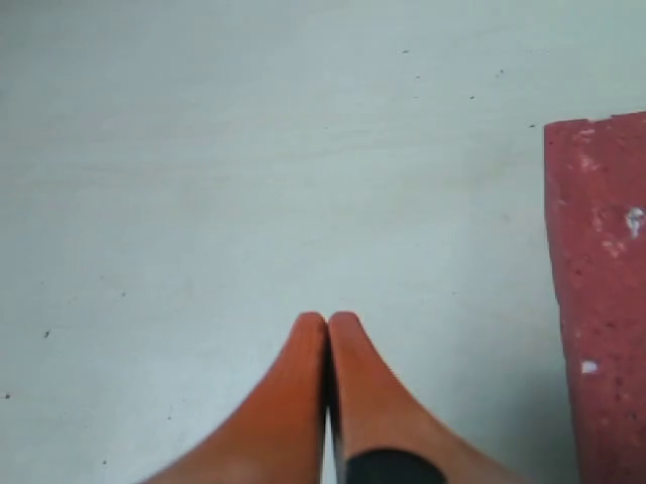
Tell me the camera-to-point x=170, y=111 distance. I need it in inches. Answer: ~11 inches.
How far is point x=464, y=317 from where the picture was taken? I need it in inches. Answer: ~8 inches.
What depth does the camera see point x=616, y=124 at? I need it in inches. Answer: ~6 inches.
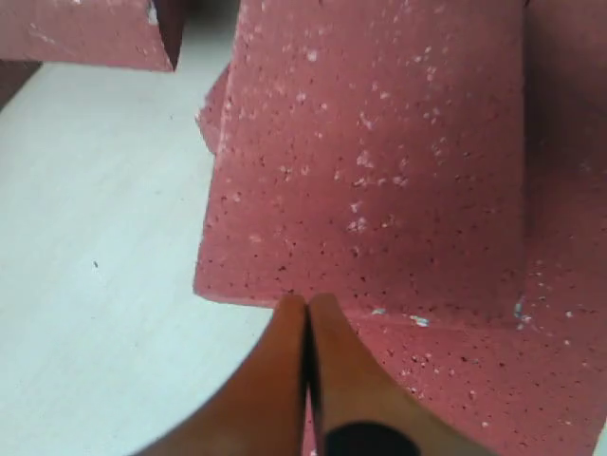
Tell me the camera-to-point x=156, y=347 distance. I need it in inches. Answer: ~10 inches.
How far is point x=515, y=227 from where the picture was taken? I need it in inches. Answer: ~7 inches.
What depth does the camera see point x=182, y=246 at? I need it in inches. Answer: ~11 inches.
